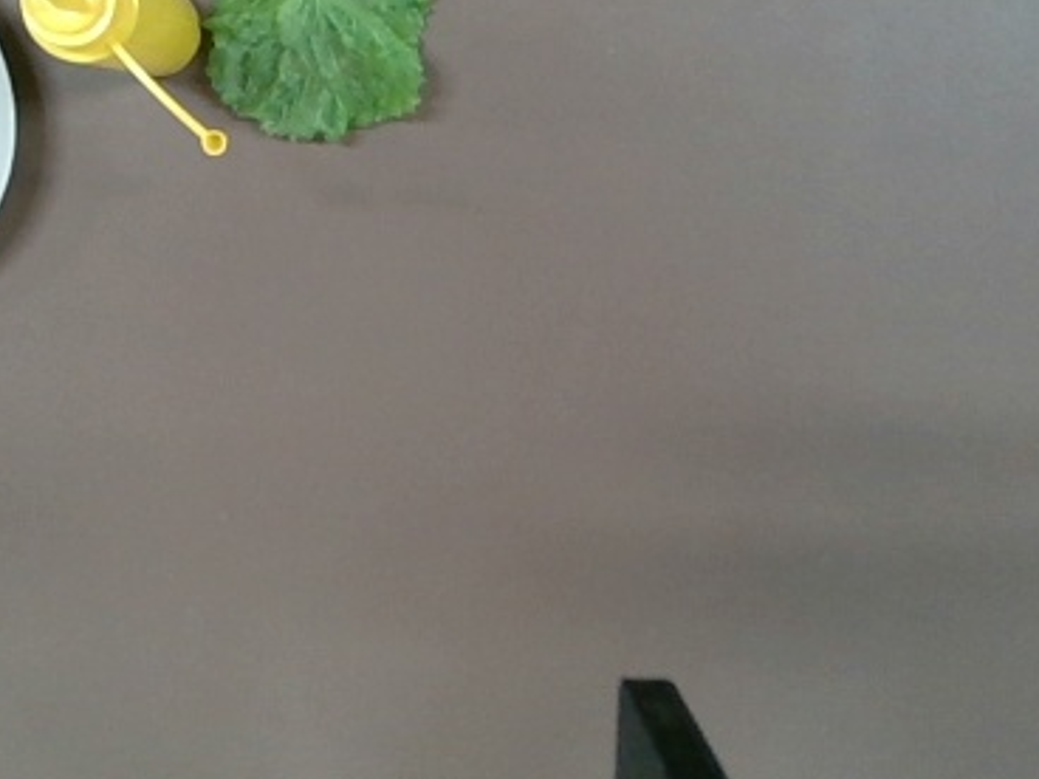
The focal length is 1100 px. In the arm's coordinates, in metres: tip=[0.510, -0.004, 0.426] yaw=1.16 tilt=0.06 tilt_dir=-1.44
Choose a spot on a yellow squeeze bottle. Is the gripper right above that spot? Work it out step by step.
Yellow squeeze bottle: pixel (94, 7)
Where the gripper would land: (390, 301)
Gap right in the picture ≈ -0.109 m
Gap up in the picture ≈ 0.138 m
Picture right, in the arm's axes = (cos(yaw), sin(yaw)) = (cos(1.16), sin(1.16)) = (0.399, 0.917)
Picture up, in the arm's axes = (-sin(yaw), cos(yaw)) = (-0.917, 0.399)
Move = gap right · picture right + gap up · picture up = -0.109 · (0.399, 0.917) + 0.138 · (-0.917, 0.399) = (-0.170, -0.045) m
Goal = tip + move = (0.510, -0.004) + (-0.170, -0.045) = (0.340, -0.049) m
Distance to move = √((-0.170)² + (-0.045)²) = 0.176 m
Lined up (within 0.02 m)? 0.176 ≥ 0.02, so no
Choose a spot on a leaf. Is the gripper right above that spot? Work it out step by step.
Leaf: pixel (320, 12)
Where the gripper would land: (390, 301)
Gap right in the picture ≈ -0.033 m
Gap up in the picture ≈ 0.149 m
Picture right, in the arm's axes = (cos(yaw), sin(yaw)) = (cos(1.16), sin(1.16)) = (0.399, 0.917)
Picture up, in the arm's axes = (-sin(yaw), cos(yaw)) = (-0.917, 0.399)
Move = gap right · picture right + gap up · picture up = -0.033 · (0.399, 0.917) + 0.149 · (-0.917, 0.399) = (-0.150, 0.029) m
Goal = tip + move = (0.510, -0.004) + (-0.150, 0.029) = (0.360, 0.025) m
Distance to move = √((-0.150)² + 0.029²) = 0.153 m
Lined up (within 0.02 m)? 0.153 ≥ 0.02, so no
